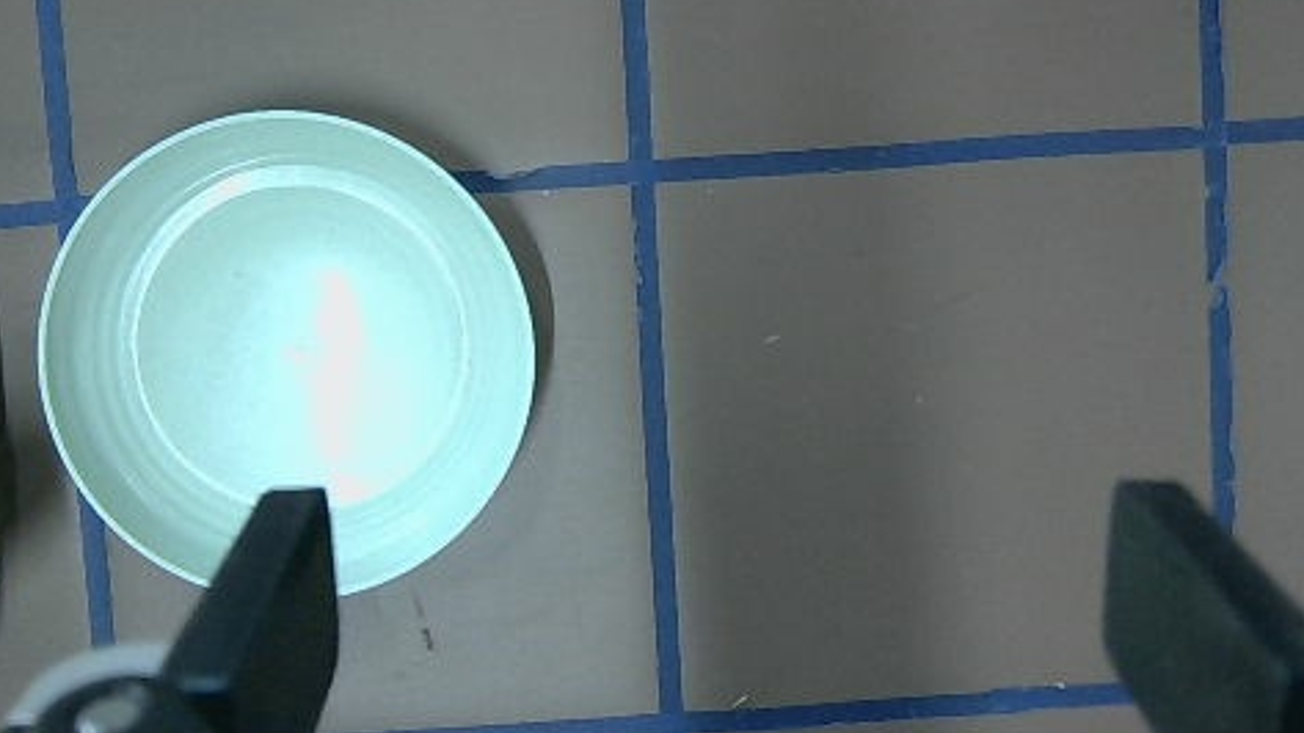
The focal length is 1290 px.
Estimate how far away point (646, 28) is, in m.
0.531
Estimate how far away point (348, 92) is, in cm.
53.1
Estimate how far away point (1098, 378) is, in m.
0.542
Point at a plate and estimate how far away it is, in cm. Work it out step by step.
Pixel: (282, 307)
Edge pixels: (39, 335), (532, 363)
Apparent size = √((532 − 39)² + (363 − 335)²) = 494 px
Physical size ≈ 19.5 cm
Depth = focal length × physical size / apparent size = 1290 × 19.5 / 494 = 50.9 cm
